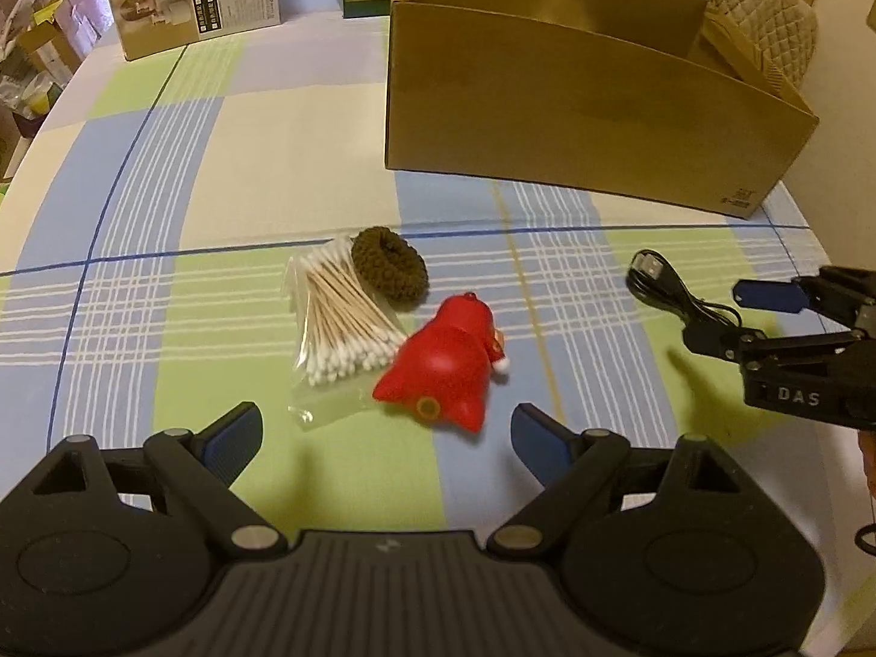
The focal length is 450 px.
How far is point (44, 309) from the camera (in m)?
0.237
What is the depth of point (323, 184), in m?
0.298
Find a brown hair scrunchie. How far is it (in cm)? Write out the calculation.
Location: (388, 263)
Opposite edges: (356, 237), (425, 296)
Size in the image = sqrt((425 - 356)^2 + (296 - 237)^2) = 91 px
Actual size: about 5.0 cm
Depth = focal length * actual size / size in the image = 450 * 5.0 / 91 = 24.7 cm
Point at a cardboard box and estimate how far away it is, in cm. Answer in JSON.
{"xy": [535, 62], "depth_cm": 21.8}
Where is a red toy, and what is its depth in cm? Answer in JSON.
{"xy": [438, 375], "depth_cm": 19.2}
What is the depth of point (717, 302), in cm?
26.3
